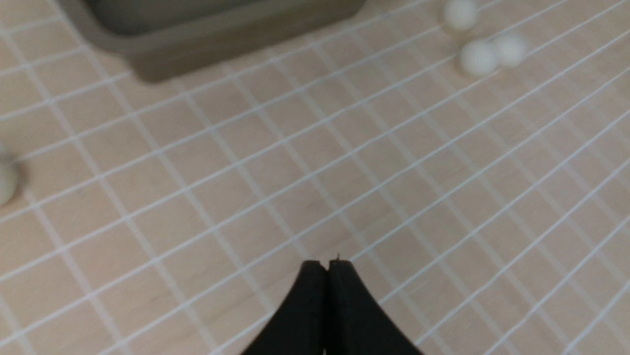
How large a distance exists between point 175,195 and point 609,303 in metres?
0.381

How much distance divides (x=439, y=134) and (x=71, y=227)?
322mm

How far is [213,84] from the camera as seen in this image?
0.395 metres

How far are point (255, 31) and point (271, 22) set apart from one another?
0.050 feet

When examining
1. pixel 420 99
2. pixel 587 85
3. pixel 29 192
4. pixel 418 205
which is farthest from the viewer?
pixel 587 85

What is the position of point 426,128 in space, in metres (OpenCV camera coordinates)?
(0.105, -0.053, 0.426)

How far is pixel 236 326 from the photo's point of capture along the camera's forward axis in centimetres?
31.6

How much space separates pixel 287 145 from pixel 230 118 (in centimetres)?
5.5

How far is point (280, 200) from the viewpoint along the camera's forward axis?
0.362m

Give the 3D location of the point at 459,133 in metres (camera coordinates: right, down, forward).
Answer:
(0.139, -0.048, 0.433)

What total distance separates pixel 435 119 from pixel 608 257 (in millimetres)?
203

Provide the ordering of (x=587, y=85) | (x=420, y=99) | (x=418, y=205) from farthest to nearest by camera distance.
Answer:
(x=587, y=85), (x=420, y=99), (x=418, y=205)

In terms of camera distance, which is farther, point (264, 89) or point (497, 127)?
point (497, 127)

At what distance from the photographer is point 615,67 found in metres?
0.531

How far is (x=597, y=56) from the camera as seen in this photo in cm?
53.1

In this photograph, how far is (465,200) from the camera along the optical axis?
40.0 centimetres

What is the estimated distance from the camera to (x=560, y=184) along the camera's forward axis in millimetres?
432

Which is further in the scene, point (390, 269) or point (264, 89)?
point (264, 89)

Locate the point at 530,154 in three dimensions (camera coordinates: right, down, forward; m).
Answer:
(0.210, -0.028, 0.440)

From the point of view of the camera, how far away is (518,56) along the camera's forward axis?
48.2cm

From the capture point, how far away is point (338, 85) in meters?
0.425

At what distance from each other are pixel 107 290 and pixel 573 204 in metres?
0.410

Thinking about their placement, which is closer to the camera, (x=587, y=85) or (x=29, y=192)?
(x=29, y=192)
